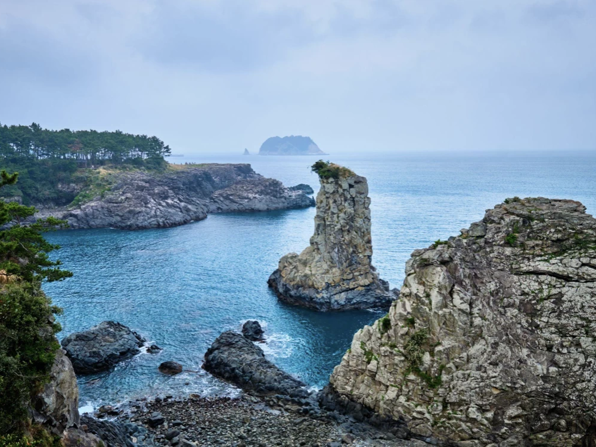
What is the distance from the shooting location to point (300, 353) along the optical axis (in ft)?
184

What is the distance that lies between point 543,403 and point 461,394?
5.88 m

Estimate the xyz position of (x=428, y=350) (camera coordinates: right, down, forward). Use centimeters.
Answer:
(1055, 1027, 3822)

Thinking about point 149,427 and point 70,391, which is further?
point 149,427

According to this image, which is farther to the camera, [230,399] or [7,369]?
[230,399]

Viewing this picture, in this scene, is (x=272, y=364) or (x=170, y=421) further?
(x=272, y=364)

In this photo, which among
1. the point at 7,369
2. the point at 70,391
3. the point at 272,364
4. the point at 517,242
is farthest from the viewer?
the point at 272,364

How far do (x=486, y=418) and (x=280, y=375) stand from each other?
2069cm

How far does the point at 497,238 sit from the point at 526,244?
2244 mm

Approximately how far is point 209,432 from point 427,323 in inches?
800

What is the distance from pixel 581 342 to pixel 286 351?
31.5 meters

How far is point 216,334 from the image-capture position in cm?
6069

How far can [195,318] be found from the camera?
65123mm

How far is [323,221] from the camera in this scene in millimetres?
73789

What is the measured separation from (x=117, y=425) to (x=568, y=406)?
35681 millimetres

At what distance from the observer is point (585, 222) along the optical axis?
3827cm

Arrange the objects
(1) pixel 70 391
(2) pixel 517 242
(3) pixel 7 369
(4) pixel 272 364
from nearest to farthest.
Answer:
1. (3) pixel 7 369
2. (1) pixel 70 391
3. (2) pixel 517 242
4. (4) pixel 272 364

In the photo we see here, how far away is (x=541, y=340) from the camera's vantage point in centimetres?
3676

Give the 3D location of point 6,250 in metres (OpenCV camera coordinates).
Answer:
(-20.81, 1.90, 33.38)

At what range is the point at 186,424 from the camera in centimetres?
4082

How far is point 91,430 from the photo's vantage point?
3589 cm

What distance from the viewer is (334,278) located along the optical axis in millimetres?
71362

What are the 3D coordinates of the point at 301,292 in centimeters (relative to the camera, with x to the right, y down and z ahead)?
(50, 1050, 7163)
